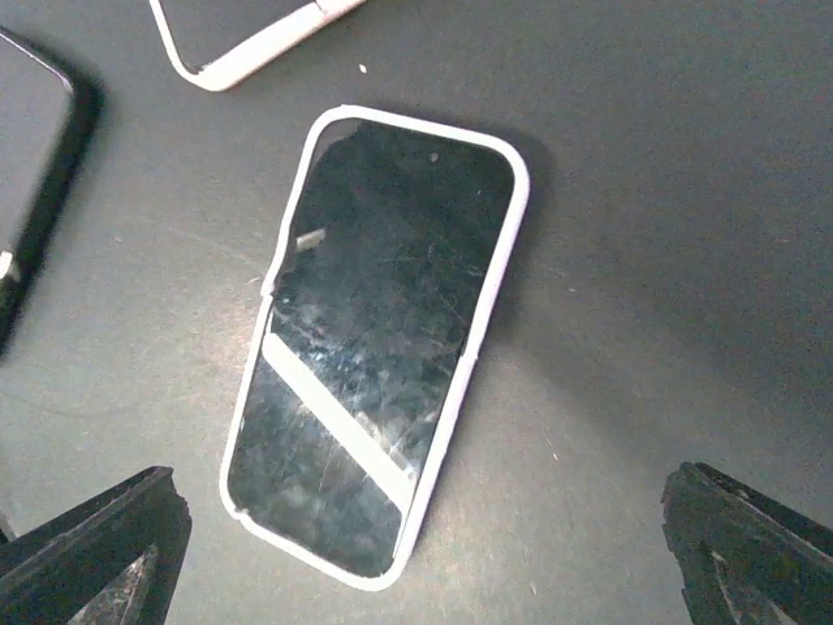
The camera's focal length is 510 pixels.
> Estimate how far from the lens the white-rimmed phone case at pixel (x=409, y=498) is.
16.8cm
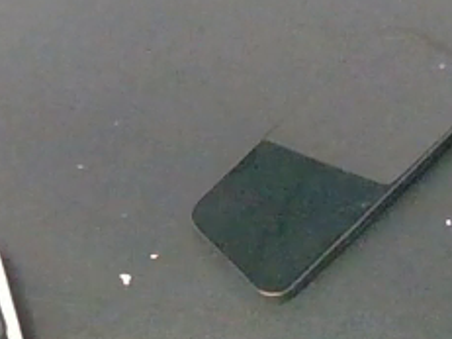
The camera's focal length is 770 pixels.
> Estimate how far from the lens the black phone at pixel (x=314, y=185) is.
36.4cm
